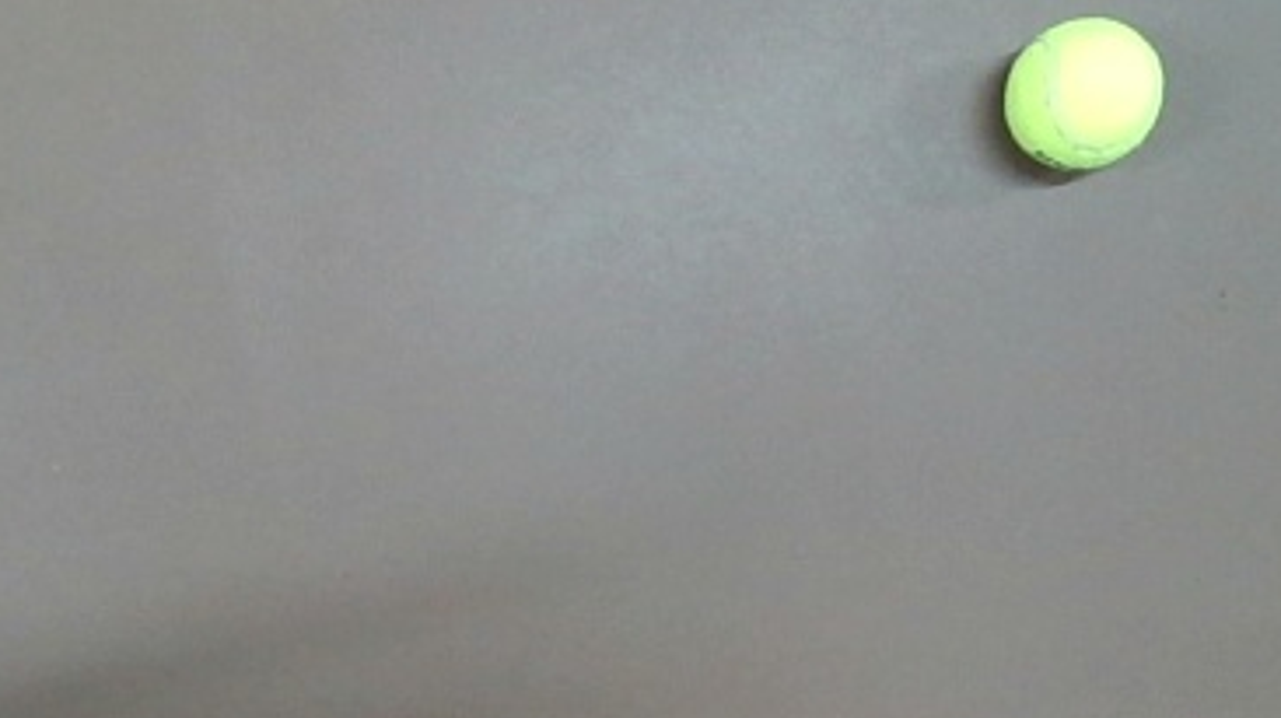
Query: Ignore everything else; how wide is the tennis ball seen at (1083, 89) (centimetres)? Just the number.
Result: 6.4
